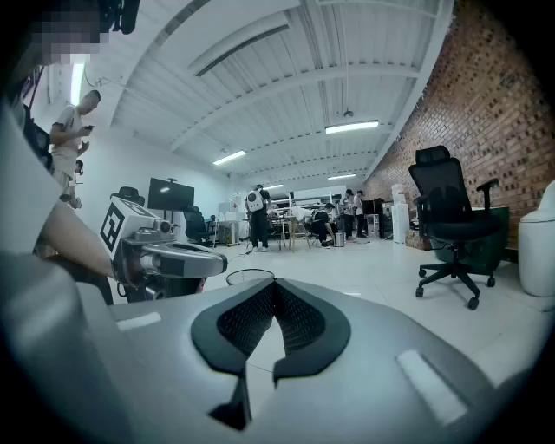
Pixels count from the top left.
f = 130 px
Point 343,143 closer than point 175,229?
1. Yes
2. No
2. No
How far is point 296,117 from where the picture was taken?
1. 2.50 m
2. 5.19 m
1. 2.50 m
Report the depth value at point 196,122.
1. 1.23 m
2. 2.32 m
2. 2.32 m
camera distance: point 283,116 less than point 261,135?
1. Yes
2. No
1. Yes
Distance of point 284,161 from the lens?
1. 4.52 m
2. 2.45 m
1. 4.52 m
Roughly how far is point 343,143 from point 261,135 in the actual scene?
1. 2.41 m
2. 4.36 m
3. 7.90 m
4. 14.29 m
1. 2.41 m
